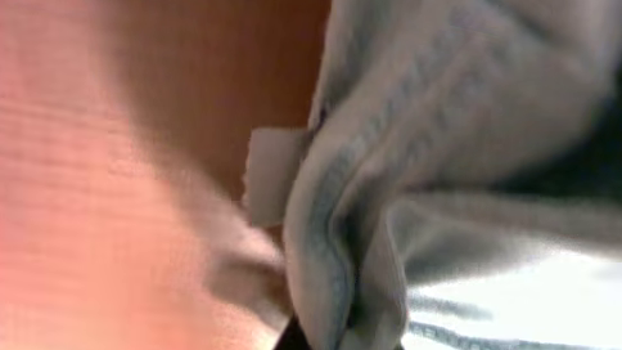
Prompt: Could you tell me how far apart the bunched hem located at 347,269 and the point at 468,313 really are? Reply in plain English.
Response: Just about 38 mm.

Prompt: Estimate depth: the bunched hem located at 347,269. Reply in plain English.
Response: It's about 93 mm away.

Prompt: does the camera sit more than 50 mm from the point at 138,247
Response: Yes

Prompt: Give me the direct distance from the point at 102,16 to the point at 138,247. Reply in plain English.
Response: About 49 mm.

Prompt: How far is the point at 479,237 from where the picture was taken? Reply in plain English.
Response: The camera is 88 mm from the point at 479,237.

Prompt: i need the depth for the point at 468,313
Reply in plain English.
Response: 105 mm, roughly.

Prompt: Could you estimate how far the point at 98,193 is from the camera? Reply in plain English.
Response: That's 83 mm.

